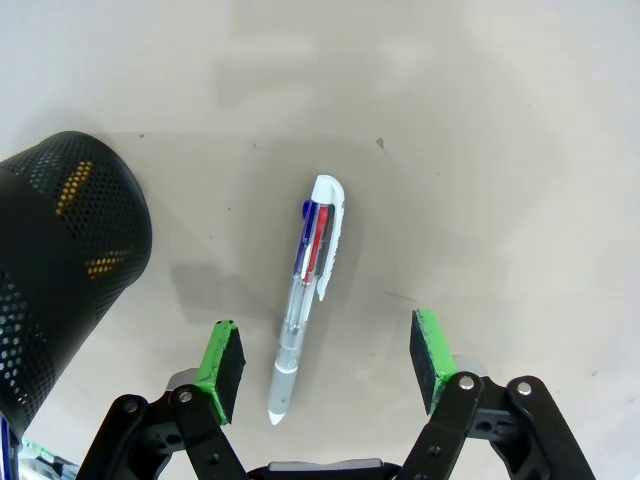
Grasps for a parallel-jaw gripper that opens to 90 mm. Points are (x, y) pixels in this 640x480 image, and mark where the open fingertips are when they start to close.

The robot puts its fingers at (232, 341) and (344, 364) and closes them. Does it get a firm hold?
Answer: Yes

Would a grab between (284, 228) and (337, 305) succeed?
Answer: No

